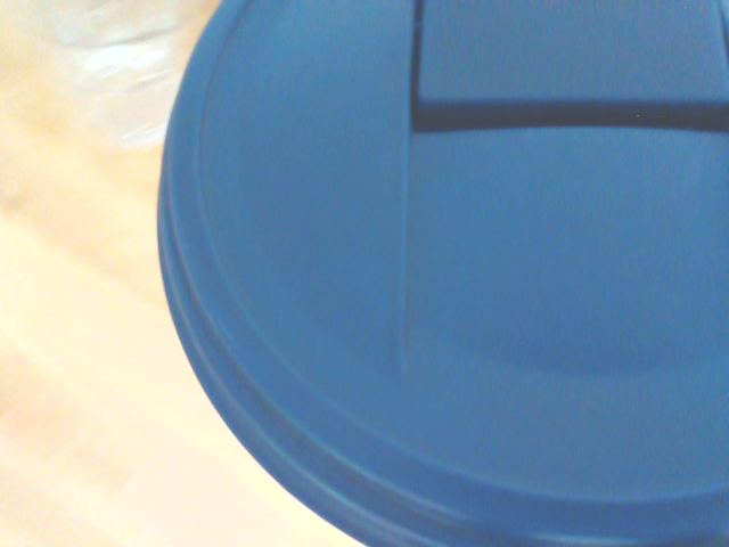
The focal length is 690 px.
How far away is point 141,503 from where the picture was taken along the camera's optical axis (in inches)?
15.50

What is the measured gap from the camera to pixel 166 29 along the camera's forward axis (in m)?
0.446

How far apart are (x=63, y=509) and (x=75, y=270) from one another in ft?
0.439

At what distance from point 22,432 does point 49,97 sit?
0.646 ft

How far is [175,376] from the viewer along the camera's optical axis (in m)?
0.410

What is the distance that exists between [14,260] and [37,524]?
14.7 cm

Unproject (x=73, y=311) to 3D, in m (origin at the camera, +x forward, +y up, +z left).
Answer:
(0.403, -0.026, 0.169)

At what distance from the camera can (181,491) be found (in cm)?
39.9

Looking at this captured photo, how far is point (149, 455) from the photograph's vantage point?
39.9cm

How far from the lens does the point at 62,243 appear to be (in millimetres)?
408

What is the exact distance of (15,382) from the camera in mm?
387

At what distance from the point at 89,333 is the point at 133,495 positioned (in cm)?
9.6

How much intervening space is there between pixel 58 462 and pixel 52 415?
0.085ft

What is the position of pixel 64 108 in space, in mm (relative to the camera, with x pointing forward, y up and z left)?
(421, 96, 182)

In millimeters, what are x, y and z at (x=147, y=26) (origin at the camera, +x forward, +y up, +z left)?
(442, 153, 139)

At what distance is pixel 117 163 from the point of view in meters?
0.423

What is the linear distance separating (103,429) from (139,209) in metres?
0.130

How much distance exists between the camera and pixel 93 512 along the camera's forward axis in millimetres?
387
